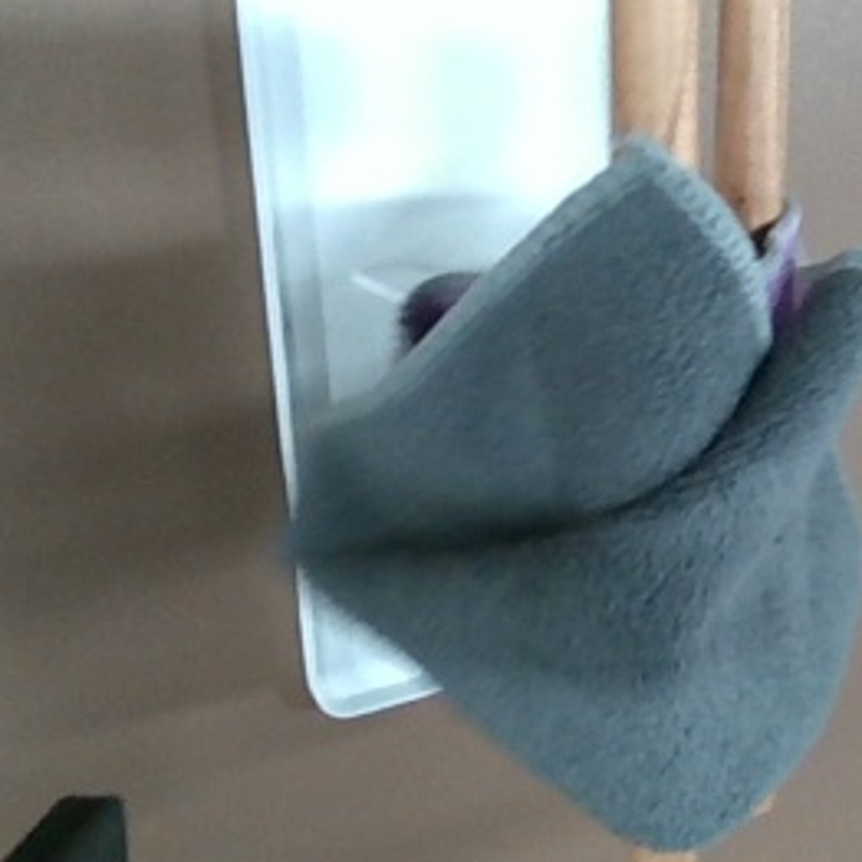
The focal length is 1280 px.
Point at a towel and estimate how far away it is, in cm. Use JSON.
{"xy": [590, 508], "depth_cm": 22.8}
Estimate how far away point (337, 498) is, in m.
0.269
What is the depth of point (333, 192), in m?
0.317
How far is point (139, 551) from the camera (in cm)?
32.2
